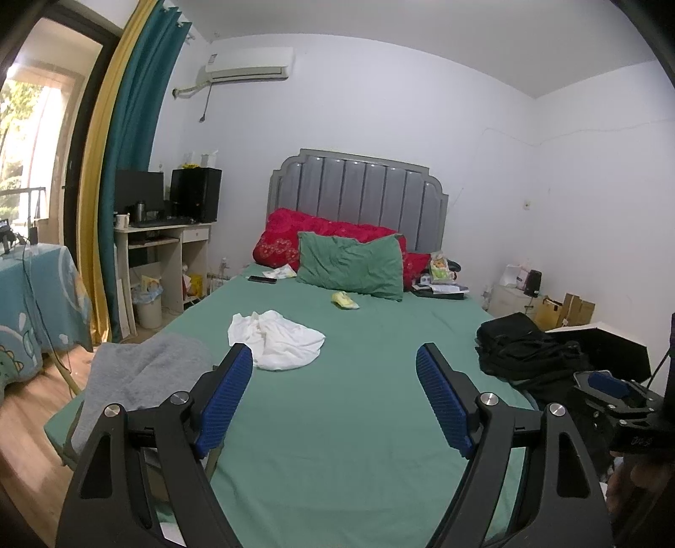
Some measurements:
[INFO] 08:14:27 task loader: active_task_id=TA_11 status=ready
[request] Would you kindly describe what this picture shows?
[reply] The picture shows a bedroom with a large bed in the middle, a small desk by the curtains on the left, and the dark jaws of a gripper in the foreground.
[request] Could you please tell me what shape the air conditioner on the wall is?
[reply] The air conditioner is a long rectangular shape.
[request] Checking: how far is the crumpled white garment at (276, 346) from my camera right now (centimetres)?
[reply] 71.5
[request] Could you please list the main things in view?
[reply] In view are a bed with pillows, a desk with a monitor, curtains, an air conditioner, cardboard boxes and some crumpled fabric.
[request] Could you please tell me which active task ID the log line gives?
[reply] The active task ID in the log line is TA_11.
